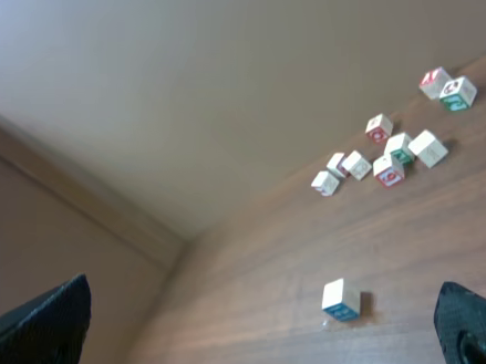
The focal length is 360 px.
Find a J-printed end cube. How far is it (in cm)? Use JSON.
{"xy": [437, 78], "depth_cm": 52.3}
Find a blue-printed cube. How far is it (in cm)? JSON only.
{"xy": [339, 305], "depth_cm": 38.4}
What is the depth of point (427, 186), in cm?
43.3
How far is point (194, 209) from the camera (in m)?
1.026
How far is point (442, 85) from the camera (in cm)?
52.7
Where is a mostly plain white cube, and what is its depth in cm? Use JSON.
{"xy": [427, 147], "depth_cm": 44.0}
